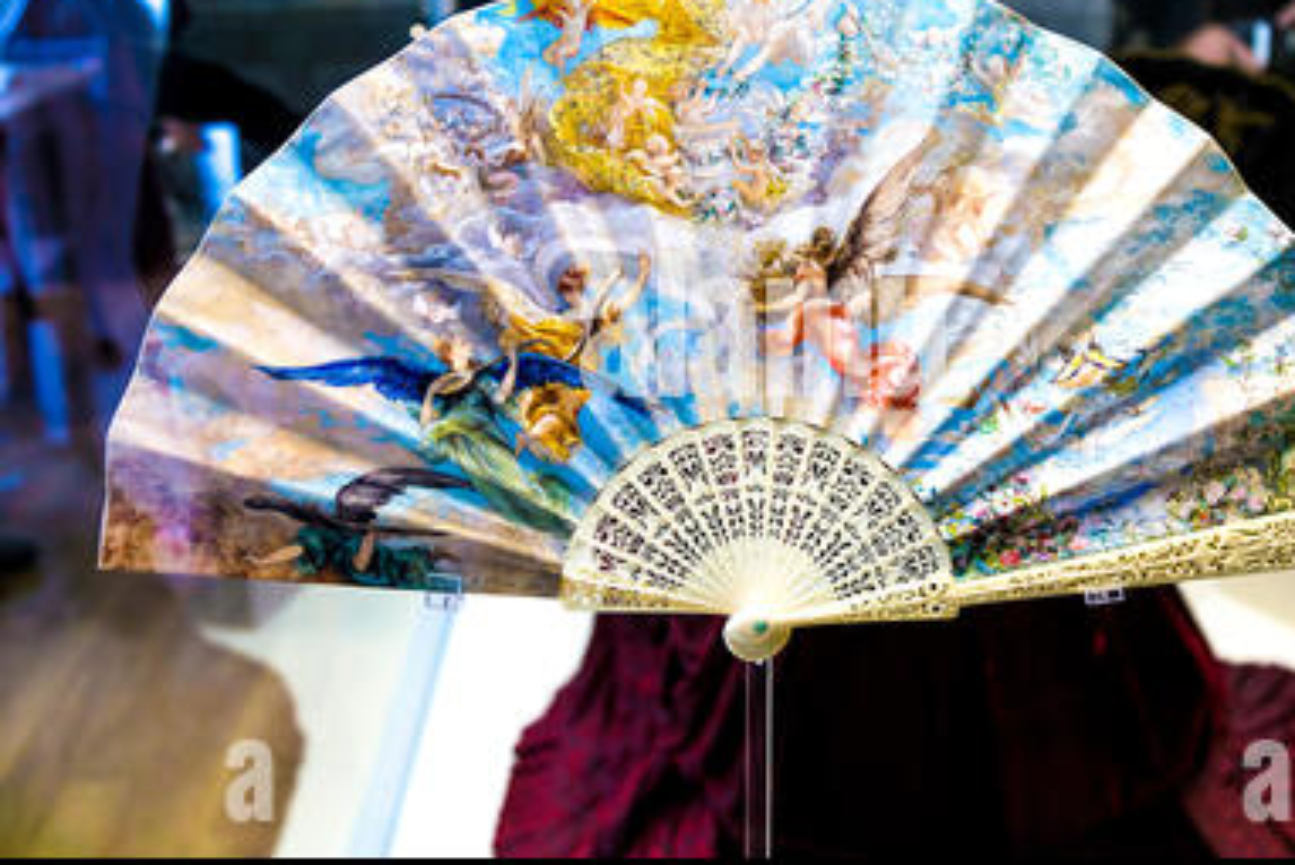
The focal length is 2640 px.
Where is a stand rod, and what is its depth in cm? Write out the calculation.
Pixel: (757, 761)
Endpoints: (757, 856), (764, 659)
Apparent size = √((764 − 757)² + (856 − 659)²) = 197 px
Actual size ≈ 8.3 cm
Distance = focal length × actual size / apparent size = 2640 × 8.3 / 197 = 111.2 cm
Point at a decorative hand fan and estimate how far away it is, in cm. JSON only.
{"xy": [744, 320], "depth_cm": 104.0}
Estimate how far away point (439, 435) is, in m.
1.026
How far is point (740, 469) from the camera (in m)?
1.022
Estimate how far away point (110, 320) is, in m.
1.420
